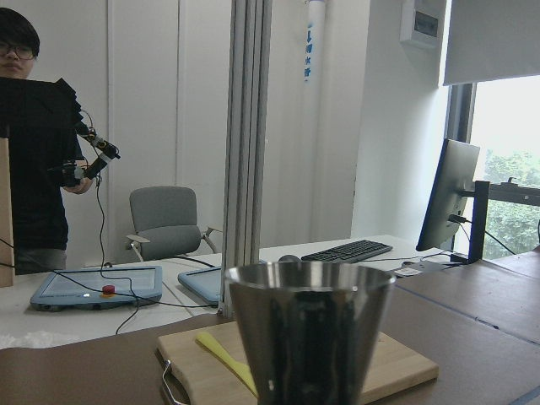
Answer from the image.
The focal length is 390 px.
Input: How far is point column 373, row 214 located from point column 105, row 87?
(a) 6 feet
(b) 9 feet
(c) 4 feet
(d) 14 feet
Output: a
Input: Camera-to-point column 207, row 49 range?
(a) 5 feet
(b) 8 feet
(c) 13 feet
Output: b
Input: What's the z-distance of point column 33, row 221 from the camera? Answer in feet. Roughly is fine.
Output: 4 feet
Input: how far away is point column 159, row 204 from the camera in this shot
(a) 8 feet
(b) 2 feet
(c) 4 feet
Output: a
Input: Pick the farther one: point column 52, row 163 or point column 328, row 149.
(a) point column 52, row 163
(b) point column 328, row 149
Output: b
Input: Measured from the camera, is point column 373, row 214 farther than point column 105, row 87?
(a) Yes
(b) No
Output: a
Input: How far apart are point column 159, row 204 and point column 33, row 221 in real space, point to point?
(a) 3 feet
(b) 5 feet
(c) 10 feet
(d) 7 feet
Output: a
